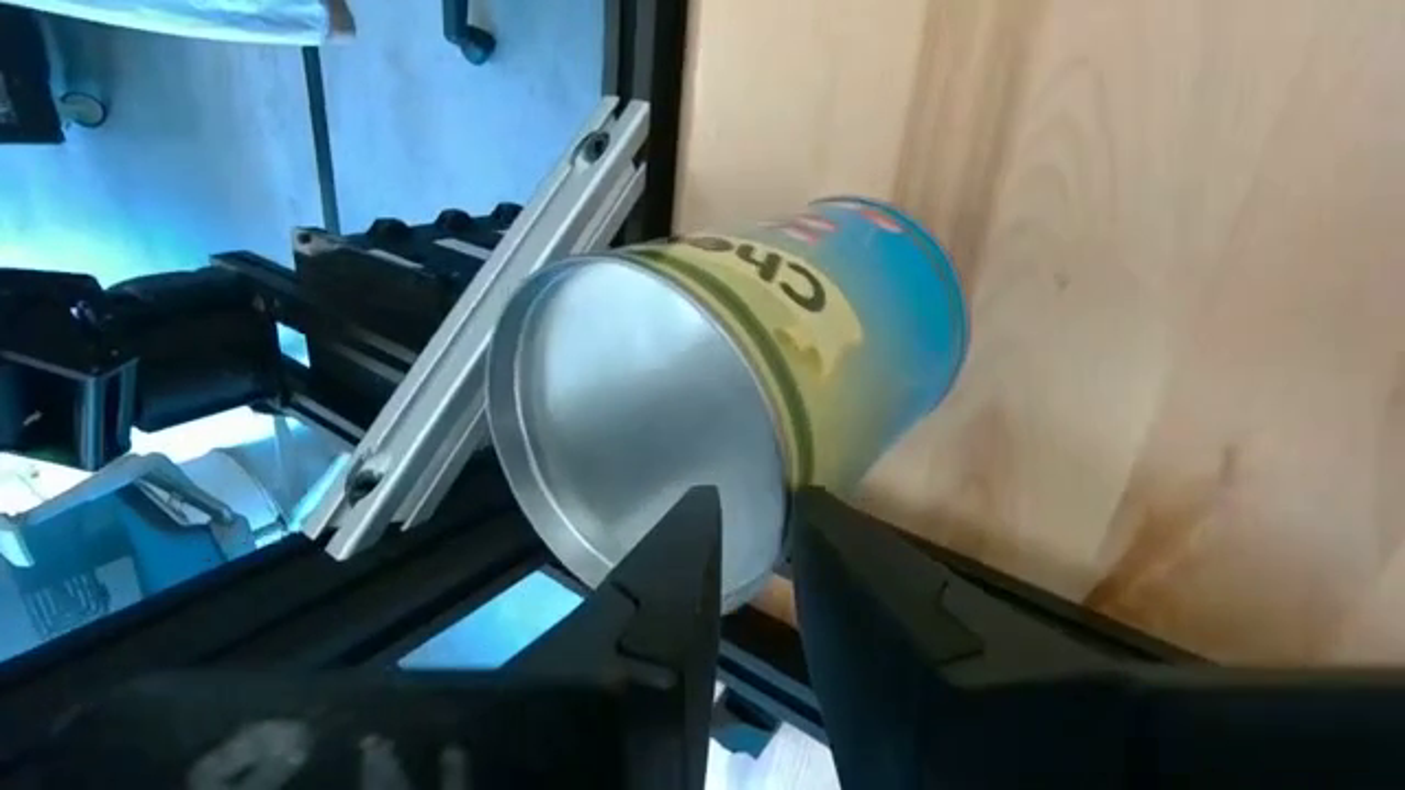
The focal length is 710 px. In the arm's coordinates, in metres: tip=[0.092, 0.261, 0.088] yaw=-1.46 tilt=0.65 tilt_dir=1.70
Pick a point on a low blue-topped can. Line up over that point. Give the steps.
Low blue-topped can: at (769, 415)
Where the gripper would land: (780, 502)
Error right in the image ~ 0.001 m
Error up in the image ~ 0.017 m
Image right, in the arm's axes = (cos(yaw), sin(yaw)) = (cos(-1.46), sin(-1.46)) = (0.111, -0.994)
Image up, in the arm's axes = (-sin(yaw), cos(yaw)) = (0.994, 0.111)
Move = error right * image right + error up * image up = 0.001 * (0.111, -0.994) + 0.017 * (0.994, 0.111) = (0.017, 0.001) m
New position = tip + move = (0.092, 0.261) + (0.017, 0.001) = (0.109, 0.262) m
Length of the move = sqrt(0.017**2 + 0.001**2) = 0.017 m
Lined up before the move (within 0.02 m)? 0.017 < 0.02, so yes
